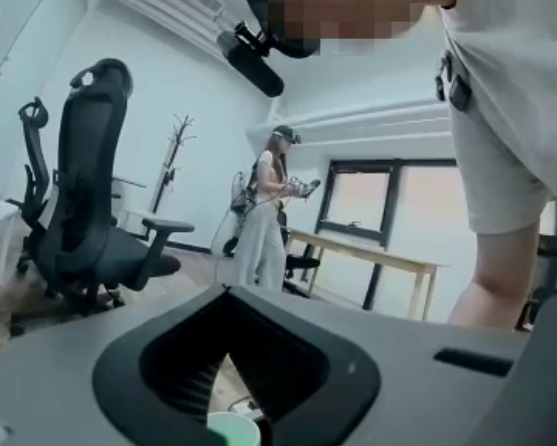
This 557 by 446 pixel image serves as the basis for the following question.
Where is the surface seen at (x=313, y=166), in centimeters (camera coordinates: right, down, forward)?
(50.9, -78.8, 330.9)

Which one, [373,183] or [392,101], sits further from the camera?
[373,183]

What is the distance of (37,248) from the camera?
0.538m

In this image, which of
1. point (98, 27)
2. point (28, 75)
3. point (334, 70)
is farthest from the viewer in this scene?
point (334, 70)

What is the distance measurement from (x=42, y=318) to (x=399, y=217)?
3.057 metres

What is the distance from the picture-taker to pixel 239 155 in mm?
3378

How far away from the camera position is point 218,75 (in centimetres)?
285.3

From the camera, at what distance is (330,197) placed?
10.624ft

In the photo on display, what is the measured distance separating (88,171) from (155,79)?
2369 mm

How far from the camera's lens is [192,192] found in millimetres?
2916

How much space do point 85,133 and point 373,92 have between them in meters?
2.917

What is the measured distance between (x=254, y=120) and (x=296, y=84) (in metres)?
0.941

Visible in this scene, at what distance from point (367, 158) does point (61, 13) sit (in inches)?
142.97

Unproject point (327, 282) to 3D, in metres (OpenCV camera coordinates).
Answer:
(0.634, 0.776, 3.136)

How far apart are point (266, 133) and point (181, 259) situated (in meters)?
2.117

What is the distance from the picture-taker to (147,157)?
94.44 inches

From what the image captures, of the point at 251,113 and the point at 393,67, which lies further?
the point at 251,113

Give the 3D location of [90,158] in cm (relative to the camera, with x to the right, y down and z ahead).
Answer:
(-64.7, -19.9, 62.9)

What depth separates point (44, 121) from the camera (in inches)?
36.76

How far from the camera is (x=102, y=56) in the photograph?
1701 millimetres

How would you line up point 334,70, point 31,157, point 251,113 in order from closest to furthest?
point 31,157 < point 334,70 < point 251,113

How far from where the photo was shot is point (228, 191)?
3.331m
